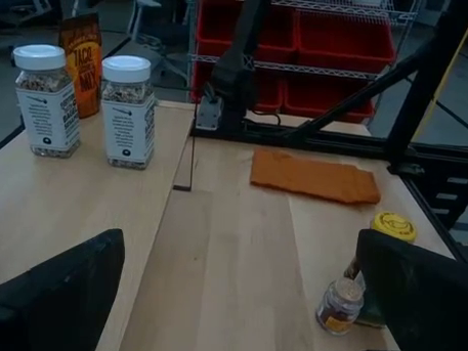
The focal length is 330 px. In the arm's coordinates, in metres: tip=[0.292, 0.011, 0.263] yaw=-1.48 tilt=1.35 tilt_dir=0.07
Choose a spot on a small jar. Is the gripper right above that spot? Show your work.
Small jar: pixel (341, 303)
Spot straight below the gripper: below the image
Offset right in the image ~ 0.148 m
Offset up in the image ~ 0.147 m
Image right, in the arm's axes = (cos(yaw), sin(yaw)) = (cos(-1.48), sin(-1.48)) = (0.091, -0.996)
Image up, in the arm's axes = (-sin(yaw), cos(yaw)) = (0.996, 0.091)
Move = offset right * image right + offset up * image up = 0.148 * (0.091, -0.996) + 0.147 * (0.996, 0.091) = (0.160, -0.134) m
Target = tip + move = (0.292, 0.011) + (0.160, -0.134) = (0.452, -0.123) m
Distance to move = sqrt(0.160**2 + (-0.134)**2) = 0.209 m
Lined up (within 0.02 m)? 0.209 >= 0.02, so no
